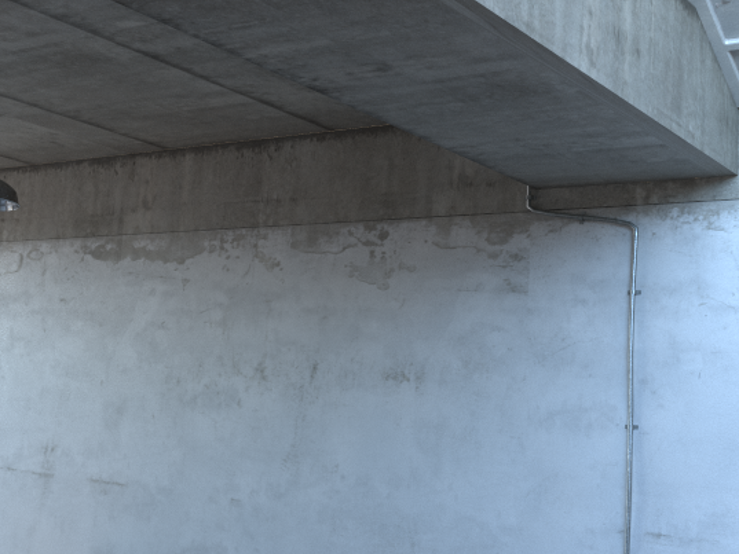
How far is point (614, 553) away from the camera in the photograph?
6.42 m

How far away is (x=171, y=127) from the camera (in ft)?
25.7

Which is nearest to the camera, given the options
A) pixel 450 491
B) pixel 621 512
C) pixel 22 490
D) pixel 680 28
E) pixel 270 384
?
pixel 680 28

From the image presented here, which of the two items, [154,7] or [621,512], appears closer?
[154,7]

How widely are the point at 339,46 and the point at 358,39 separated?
11cm

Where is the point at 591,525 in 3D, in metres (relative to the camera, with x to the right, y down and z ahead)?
(1.14, 1.29, 6.50)

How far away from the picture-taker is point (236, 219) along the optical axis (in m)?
8.07

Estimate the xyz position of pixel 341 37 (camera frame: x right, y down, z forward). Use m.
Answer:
(-0.10, -0.87, 4.40)

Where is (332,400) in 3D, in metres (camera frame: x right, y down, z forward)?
(-0.23, 0.75, 7.46)

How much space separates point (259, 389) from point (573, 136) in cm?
297

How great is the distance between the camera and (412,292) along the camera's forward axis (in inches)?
286

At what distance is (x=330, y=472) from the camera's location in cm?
740

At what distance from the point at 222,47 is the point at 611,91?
61.6 inches

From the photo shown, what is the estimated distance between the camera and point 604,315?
662 cm

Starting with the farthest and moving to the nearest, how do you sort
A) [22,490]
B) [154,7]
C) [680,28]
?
1. [22,490]
2. [680,28]
3. [154,7]

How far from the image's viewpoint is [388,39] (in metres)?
4.39

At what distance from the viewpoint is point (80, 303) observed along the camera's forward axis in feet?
28.7

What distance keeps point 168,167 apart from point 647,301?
11.7 feet

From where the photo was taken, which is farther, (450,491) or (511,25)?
(450,491)

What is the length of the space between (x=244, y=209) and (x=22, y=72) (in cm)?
188

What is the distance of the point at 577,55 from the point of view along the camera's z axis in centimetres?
466

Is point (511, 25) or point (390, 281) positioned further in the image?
point (390, 281)

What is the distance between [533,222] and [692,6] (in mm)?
1570
